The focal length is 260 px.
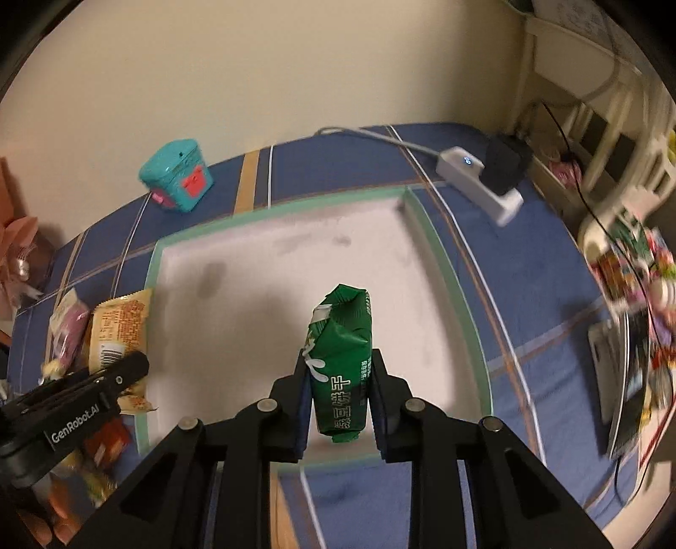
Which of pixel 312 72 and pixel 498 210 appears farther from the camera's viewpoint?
pixel 312 72

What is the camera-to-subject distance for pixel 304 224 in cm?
25.9

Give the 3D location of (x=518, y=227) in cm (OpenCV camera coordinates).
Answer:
(20.6, -7.0, 23.5)

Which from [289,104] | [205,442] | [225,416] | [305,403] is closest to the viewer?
[205,442]

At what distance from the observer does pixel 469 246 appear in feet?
0.750

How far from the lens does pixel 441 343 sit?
0.185 meters

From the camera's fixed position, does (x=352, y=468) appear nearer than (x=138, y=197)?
Yes

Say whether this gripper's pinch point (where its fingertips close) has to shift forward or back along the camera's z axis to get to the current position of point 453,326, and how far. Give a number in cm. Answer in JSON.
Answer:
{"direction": "forward", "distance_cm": 6.1}

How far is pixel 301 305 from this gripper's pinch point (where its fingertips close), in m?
0.093

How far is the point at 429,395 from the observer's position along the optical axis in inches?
6.56

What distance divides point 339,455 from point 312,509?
0.049 m

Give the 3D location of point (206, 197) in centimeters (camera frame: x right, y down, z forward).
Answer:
(-18.2, -12.9, 31.3)

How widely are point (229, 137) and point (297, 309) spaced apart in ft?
1.120

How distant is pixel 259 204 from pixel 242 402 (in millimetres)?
215

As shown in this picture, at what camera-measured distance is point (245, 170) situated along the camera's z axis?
0.330 meters

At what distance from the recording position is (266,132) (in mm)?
365

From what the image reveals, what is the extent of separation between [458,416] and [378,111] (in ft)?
1.458

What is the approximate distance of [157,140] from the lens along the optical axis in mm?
313

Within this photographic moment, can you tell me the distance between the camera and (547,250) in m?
0.218

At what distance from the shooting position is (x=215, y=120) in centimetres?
32.2

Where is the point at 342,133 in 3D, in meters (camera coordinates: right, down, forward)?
(0.009, -0.245, 0.355)

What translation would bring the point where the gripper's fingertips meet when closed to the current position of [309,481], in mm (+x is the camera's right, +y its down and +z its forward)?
(-20, 98, 15)

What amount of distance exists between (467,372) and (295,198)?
24.7 centimetres

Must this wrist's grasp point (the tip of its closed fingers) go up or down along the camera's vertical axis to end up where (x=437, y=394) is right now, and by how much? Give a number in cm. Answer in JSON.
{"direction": "down", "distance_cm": 3.9}

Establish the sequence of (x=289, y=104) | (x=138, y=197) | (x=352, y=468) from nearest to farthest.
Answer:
(x=352, y=468), (x=289, y=104), (x=138, y=197)

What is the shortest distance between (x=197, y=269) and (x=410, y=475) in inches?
10.66

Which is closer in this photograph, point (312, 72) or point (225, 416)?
point (225, 416)
